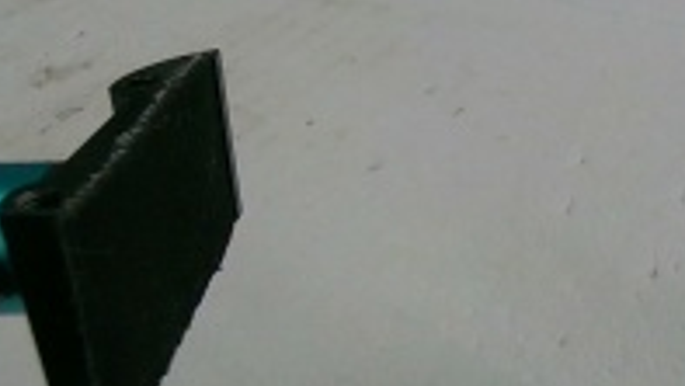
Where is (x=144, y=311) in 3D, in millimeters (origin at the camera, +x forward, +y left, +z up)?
(85, 20, -12)

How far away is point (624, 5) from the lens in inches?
9.86

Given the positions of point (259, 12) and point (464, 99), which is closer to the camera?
point (464, 99)

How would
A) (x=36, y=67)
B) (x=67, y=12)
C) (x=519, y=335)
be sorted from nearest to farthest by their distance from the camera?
(x=519, y=335) < (x=36, y=67) < (x=67, y=12)

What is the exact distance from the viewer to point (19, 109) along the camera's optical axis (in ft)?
0.872

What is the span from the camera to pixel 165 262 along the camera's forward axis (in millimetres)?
88

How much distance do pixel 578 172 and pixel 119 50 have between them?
17.7cm

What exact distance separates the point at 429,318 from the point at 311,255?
36 millimetres

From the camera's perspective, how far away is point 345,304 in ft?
0.568

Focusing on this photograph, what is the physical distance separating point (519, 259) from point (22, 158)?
0.155 m

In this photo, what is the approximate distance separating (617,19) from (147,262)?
207 millimetres

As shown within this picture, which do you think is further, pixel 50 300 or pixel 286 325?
pixel 286 325

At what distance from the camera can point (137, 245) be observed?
83 millimetres

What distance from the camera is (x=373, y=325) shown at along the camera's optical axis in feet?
0.549

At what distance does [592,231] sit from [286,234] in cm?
7.5

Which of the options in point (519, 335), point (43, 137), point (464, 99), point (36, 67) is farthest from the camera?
point (36, 67)

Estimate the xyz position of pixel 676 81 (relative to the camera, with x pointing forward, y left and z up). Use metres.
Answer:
(0.212, -0.099, 0.033)

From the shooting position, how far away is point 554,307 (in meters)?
0.160

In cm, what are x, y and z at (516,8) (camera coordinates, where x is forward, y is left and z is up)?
(26.2, -6.2, 6.6)

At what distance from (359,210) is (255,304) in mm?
36

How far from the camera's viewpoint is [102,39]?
0.969 feet

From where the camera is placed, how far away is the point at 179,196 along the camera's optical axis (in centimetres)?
9.0

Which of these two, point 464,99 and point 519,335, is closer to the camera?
point 519,335
